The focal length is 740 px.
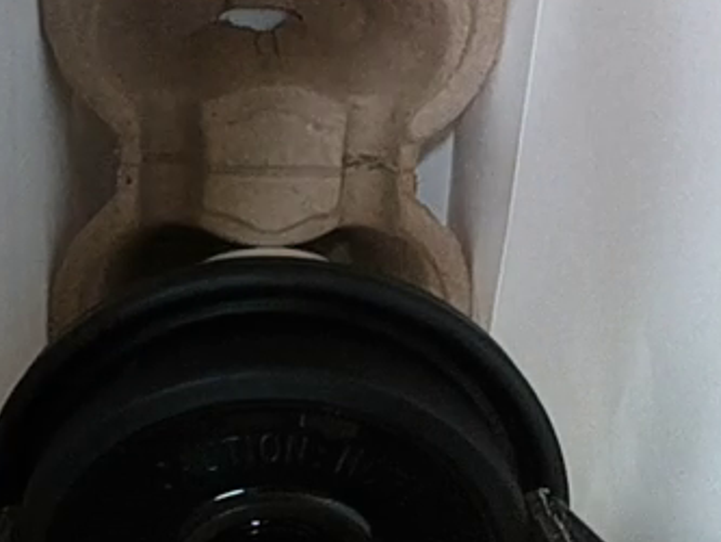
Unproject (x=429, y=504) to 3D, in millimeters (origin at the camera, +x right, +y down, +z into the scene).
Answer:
(9, 30, 93)

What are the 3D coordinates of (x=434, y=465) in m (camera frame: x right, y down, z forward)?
(0.010, 0.025, 0.092)

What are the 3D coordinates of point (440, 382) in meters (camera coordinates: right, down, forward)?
(0.011, 0.015, 0.098)

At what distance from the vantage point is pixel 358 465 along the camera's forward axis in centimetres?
9.1

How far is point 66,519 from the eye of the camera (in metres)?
0.09

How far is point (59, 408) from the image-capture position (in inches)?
3.65

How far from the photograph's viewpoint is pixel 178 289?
9.2 centimetres

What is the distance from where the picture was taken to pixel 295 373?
0.285 ft

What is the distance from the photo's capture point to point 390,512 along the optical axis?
0.09 metres

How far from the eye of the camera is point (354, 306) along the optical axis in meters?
0.10

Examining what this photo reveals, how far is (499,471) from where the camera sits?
9.3 cm

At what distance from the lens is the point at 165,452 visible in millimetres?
86
